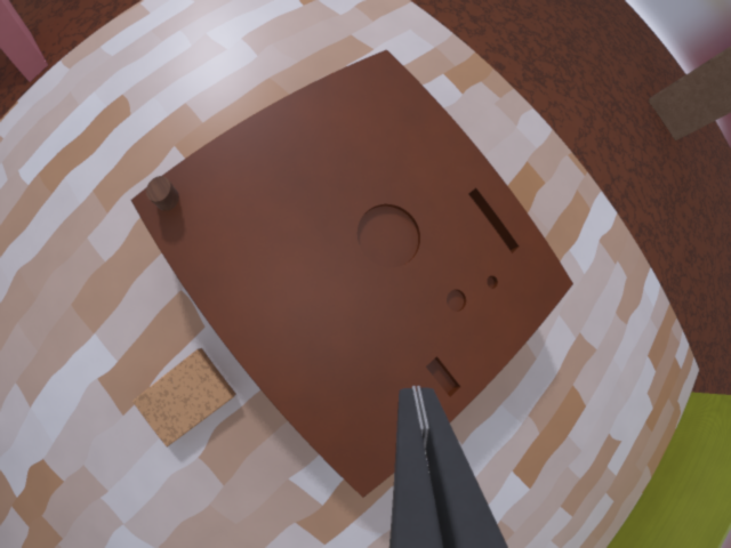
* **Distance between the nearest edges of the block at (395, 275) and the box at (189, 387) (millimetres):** 25 mm
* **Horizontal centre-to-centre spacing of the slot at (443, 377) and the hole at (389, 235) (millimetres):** 78 mm
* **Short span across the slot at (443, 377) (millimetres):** 8 mm
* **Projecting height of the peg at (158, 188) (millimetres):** 14 mm
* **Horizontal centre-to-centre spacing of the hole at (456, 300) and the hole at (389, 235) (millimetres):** 49 mm
